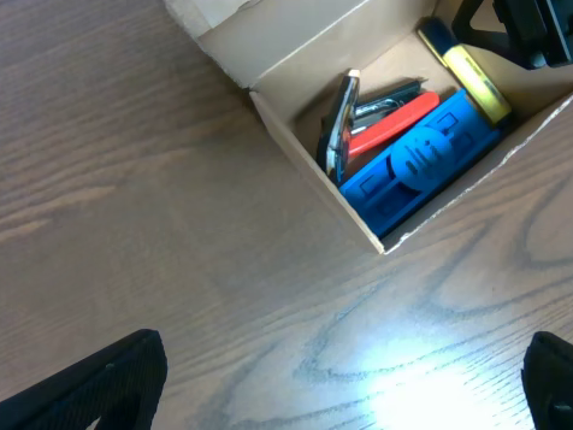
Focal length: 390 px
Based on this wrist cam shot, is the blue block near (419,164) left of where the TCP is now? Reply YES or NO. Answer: NO
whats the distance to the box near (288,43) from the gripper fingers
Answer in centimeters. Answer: 21.8 cm
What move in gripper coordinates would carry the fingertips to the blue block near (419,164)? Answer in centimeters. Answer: Right 6.4 cm, then down 3.2 cm, then forward 23.7 cm
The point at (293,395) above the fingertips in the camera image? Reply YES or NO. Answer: NO
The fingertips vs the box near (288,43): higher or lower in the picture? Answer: Lower
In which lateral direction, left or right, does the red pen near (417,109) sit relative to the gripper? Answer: Right
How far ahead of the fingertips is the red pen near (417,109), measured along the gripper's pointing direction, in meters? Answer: 0.267 m
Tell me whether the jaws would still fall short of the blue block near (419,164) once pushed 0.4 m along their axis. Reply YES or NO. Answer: NO
